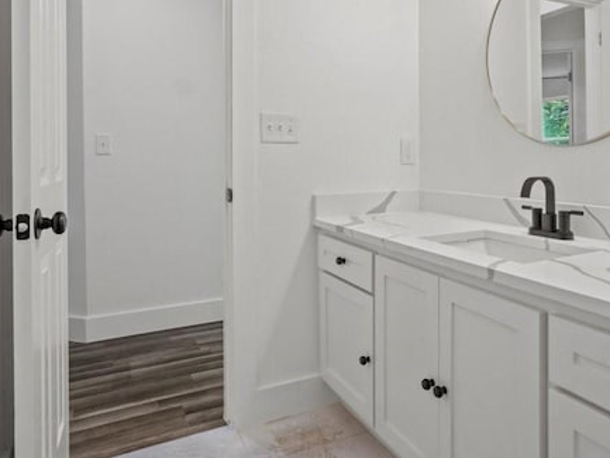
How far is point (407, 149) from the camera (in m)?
2.24
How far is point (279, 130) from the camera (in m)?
1.94
